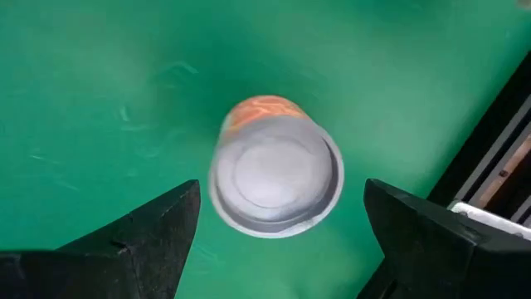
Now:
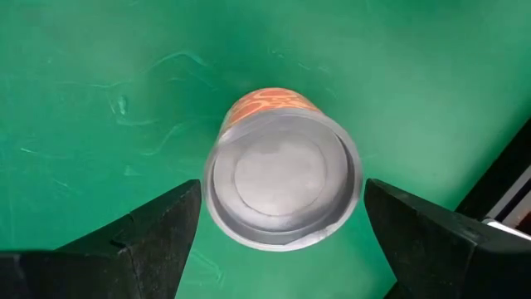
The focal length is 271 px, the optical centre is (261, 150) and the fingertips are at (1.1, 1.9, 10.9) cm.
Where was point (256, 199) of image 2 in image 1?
[253, 194]
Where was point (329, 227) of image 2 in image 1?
[315, 218]
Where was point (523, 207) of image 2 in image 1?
[485, 187]
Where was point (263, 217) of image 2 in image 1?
[259, 209]
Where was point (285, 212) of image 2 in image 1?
[278, 204]
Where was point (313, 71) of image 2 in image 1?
[299, 77]
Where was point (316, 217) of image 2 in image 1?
[304, 208]
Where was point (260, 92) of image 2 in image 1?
[257, 99]
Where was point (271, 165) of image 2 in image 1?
[266, 165]
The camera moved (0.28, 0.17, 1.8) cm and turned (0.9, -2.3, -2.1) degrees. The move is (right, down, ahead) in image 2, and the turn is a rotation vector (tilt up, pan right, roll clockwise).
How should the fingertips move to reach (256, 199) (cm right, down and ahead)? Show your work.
Match in image 1: (253, 194)
Lens distortion: small
Corrected for the turn = (253, 194) rotated by (-0.9, 2.3, 2.1) degrees = (262, 198)
Disparity in x = 262 - 256 = 6 px, too small to triangulate
Estimated depth ~ 11.8 cm
Right of the camera = (x - centre x) * depth / focal length = (256 - 261) * 11.8 / 271 = -0.2 cm
Down from the camera = (y - centre y) * depth / focal length = (199 - 150) * 11.8 / 271 = 2.1 cm
Offset = (right, down, depth) - fingertips = (-0.2, 2.1, 11.8) - (1.1, 1.9, 10.9) = (-1.3, 0.2, 0.9) cm
If I closed now, would that point be between the fingertips? maybe
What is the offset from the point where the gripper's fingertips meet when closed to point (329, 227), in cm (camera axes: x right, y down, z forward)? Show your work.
Match in image 1: (315, 218)
Lens distortion: small
Corrected for the turn = (315, 218) rotated by (-0.9, 2.3, 2.1) degrees = (324, 225)
Disparity in x = 324 - 329 = -5 px, too small to triangulate
Estimated depth ~ 11.4 cm
Right of the camera = (x - centre x) * depth / focal length = (329 - 261) * 11.4 / 271 = 2.9 cm
Down from the camera = (y - centre y) * depth / focal length = (227 - 150) * 11.4 / 271 = 3.2 cm
Offset = (right, down, depth) - fingertips = (2.9, 3.2, 11.4) - (1.1, 1.9, 10.9) = (1.8, 1.3, 0.5) cm
If I closed now, would that point be between the fingertips? maybe
